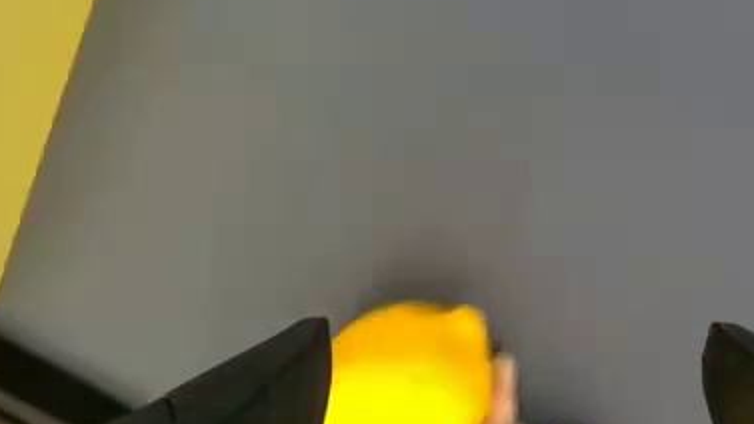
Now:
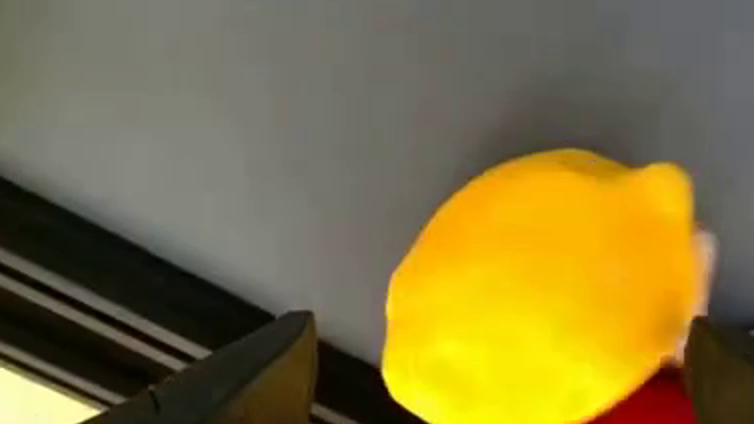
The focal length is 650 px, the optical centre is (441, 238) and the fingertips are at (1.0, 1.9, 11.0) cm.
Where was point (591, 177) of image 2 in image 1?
[423, 317]
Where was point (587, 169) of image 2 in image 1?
[420, 312]
